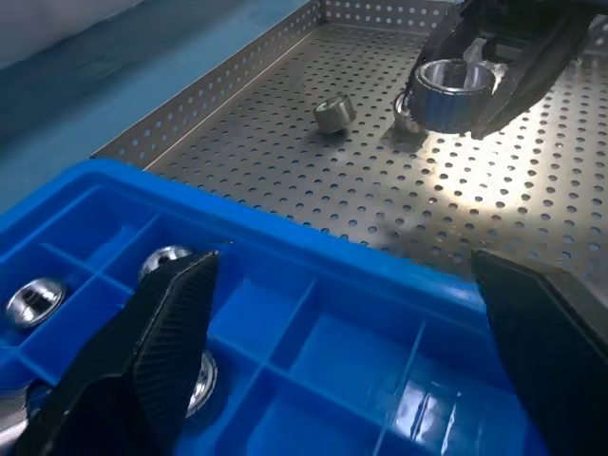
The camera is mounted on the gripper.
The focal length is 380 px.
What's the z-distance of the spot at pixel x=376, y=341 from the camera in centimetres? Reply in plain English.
Its depth is about 19.6cm.
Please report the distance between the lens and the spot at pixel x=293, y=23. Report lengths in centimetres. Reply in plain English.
About 47.8cm.
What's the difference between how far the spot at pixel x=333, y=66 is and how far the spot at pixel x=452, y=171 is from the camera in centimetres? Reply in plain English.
About 14.3cm.
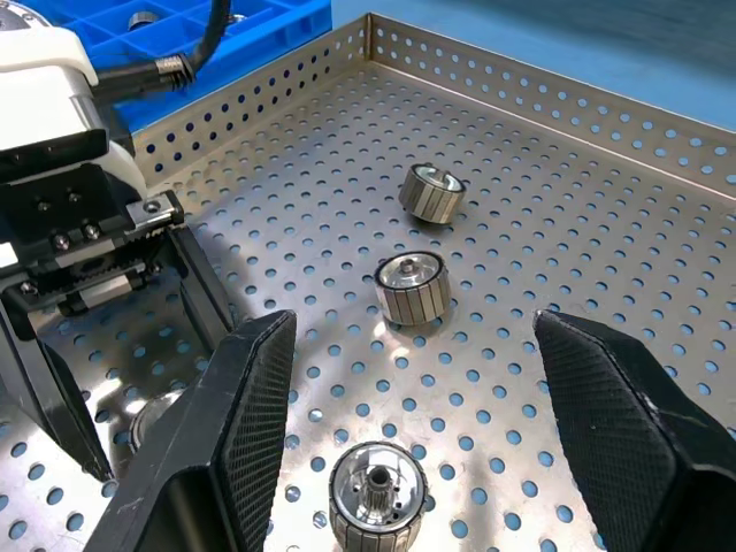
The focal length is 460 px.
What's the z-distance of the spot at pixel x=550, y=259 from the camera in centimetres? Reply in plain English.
Its depth is about 26.6cm.
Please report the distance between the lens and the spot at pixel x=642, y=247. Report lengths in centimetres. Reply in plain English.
About 27.0cm.
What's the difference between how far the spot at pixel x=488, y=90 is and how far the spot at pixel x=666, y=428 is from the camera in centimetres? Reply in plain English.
About 30.2cm.
